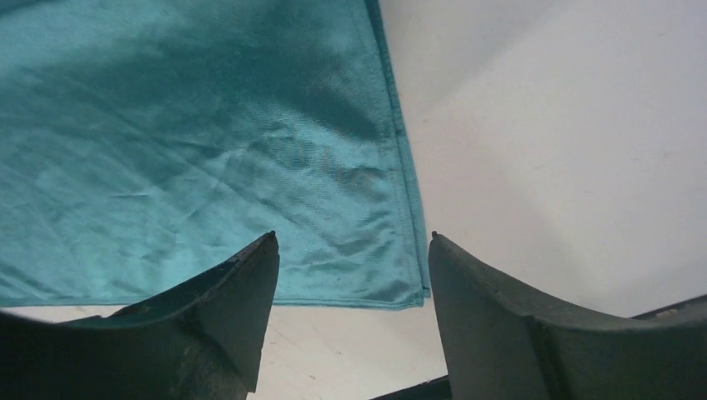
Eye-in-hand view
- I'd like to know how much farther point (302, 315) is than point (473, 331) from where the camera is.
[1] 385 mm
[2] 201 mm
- 2
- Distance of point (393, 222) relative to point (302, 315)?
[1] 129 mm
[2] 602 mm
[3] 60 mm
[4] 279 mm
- 1
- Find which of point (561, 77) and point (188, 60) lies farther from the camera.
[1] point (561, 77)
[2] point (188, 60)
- 2
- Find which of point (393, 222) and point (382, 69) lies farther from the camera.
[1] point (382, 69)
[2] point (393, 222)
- 2
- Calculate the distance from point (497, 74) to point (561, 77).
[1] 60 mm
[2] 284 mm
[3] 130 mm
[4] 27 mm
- 4
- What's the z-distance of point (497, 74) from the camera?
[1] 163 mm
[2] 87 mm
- 1
